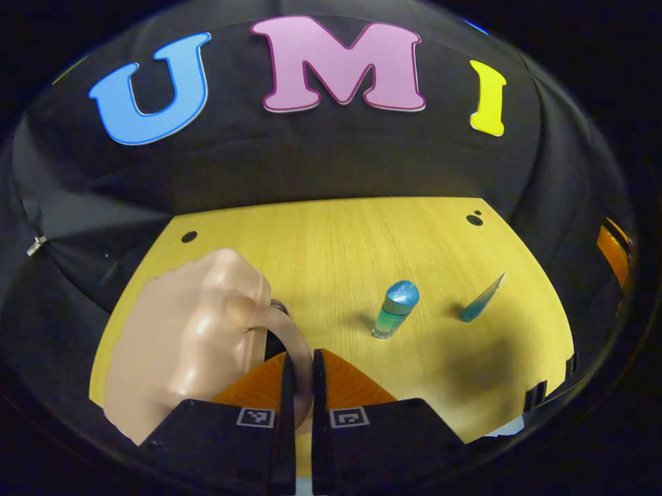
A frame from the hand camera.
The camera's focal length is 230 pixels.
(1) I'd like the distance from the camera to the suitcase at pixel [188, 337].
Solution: 10.2 cm.
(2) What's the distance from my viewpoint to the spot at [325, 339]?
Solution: 34.2 cm.
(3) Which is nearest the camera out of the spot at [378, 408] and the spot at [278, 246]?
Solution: The spot at [378, 408].
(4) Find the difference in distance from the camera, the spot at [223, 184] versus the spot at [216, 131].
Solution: 14.1 cm.
